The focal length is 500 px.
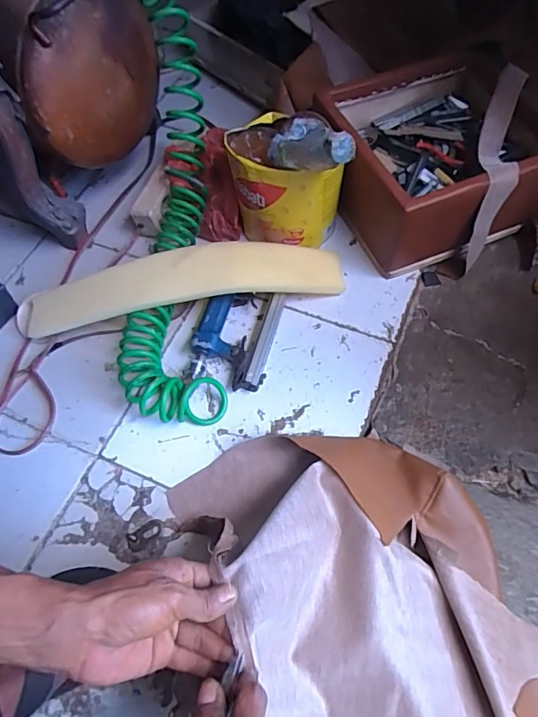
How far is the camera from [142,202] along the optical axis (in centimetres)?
75.6

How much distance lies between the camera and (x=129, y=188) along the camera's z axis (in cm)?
85.7

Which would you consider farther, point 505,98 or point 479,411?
point 505,98

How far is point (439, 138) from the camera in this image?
76.0 centimetres

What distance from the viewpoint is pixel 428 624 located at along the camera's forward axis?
1.645ft

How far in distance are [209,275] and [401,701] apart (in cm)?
51.6

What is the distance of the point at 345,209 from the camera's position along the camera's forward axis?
741 millimetres

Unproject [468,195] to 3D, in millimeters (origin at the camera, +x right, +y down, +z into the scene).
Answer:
(259, -211, 635)

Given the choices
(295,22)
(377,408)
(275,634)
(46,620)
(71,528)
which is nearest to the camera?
(46,620)

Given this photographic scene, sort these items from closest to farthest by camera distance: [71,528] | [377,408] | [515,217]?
[71,528] → [377,408] → [515,217]

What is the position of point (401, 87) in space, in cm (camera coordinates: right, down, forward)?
(20.9, -42.6, 76.6)

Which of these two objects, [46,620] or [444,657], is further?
[444,657]

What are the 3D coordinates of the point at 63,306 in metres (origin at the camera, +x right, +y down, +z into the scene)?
(-0.280, -0.071, 0.681)

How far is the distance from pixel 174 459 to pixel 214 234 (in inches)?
13.83

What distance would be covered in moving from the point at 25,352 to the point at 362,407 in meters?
0.470

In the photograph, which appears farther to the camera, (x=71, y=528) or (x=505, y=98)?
(x=505, y=98)

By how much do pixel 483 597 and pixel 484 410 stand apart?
0.739ft

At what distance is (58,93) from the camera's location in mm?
609

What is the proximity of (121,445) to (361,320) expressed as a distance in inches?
14.24

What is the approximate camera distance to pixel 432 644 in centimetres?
49.5

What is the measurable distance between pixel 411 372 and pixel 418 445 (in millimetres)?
103

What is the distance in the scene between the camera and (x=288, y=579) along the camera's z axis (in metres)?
0.447

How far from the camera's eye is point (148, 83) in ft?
2.332
